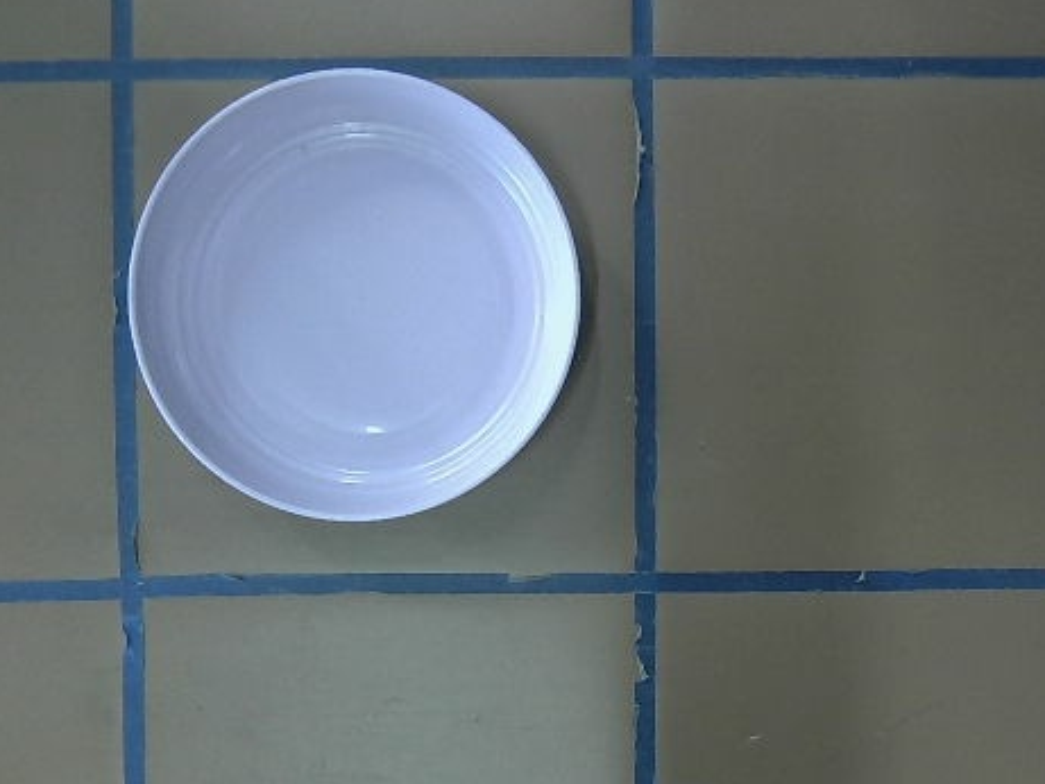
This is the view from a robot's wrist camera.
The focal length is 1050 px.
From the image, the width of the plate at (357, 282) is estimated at 202 millimetres.
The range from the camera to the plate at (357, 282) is 493 millimetres.
